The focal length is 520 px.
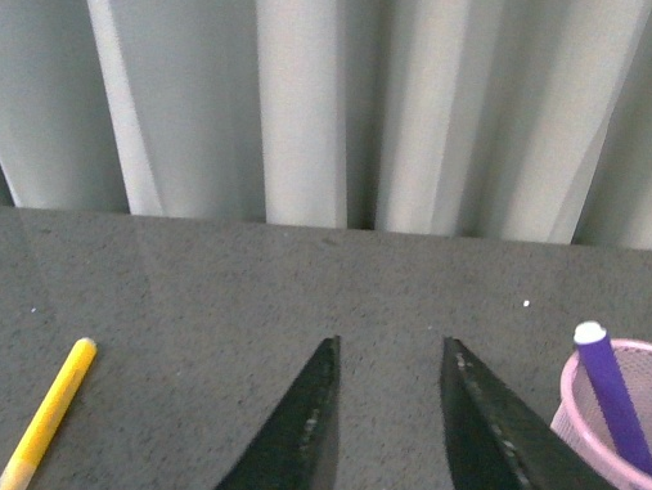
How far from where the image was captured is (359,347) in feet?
1.297

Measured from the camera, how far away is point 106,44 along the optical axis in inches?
17.19

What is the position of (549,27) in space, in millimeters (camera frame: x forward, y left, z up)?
(439, -194, 189)

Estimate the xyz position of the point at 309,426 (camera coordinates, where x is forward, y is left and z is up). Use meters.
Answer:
(0.072, 0.002, -0.026)

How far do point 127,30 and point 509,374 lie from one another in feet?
1.332

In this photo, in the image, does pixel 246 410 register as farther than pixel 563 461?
Yes

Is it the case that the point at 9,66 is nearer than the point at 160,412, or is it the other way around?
the point at 160,412

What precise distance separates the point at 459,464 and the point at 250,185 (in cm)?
48.7

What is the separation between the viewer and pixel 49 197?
54.5 centimetres

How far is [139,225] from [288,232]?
0.155m

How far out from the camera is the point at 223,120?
1.636 feet

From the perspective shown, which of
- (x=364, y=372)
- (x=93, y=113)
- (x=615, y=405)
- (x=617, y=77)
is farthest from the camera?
(x=93, y=113)

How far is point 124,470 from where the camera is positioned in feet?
1.001

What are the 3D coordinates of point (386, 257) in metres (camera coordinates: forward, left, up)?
(0.502, -0.059, -0.013)

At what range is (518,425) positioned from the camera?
0.236 feet

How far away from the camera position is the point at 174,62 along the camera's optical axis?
45.1 cm

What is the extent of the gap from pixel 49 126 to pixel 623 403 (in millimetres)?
524

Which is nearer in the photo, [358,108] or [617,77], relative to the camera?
[617,77]

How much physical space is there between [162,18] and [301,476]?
1.456 ft

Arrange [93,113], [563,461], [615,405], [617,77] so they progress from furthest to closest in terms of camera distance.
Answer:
[93,113]
[617,77]
[615,405]
[563,461]

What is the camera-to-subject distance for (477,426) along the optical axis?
3.02 inches

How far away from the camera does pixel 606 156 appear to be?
51.7cm

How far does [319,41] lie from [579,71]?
0.224 m
